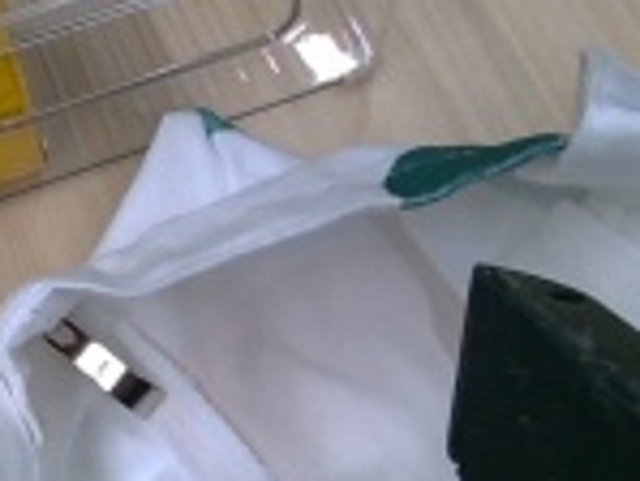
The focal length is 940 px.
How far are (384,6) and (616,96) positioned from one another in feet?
0.27

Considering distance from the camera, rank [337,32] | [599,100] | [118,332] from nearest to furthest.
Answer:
[599,100] → [118,332] → [337,32]

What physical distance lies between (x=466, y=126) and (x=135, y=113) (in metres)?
0.10

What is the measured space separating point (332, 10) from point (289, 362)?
0.09 meters

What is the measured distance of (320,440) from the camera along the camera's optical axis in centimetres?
21.2

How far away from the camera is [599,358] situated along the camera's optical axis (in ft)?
0.28

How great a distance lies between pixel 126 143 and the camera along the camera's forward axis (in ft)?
0.86

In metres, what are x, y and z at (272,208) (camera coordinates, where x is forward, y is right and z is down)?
(0.198, -0.011, -0.007)

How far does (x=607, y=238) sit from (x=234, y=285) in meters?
0.08

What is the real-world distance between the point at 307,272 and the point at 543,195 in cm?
5.6

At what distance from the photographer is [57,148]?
0.842 feet

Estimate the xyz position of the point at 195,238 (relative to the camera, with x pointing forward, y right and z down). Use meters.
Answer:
(0.197, -0.027, 0.000)

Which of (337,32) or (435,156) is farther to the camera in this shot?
(337,32)

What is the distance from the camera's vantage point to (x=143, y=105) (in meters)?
0.26

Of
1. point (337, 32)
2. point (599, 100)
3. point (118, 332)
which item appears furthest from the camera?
point (337, 32)

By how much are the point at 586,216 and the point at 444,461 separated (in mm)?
61

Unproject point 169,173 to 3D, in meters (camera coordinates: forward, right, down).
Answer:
(0.231, -0.038, -0.017)

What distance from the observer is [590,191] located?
217 millimetres

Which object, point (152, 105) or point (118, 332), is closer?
point (118, 332)

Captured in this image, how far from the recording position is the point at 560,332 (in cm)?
8.9

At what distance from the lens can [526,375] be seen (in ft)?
0.30

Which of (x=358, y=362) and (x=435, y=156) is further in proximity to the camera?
(x=358, y=362)

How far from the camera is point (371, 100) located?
0.28 m
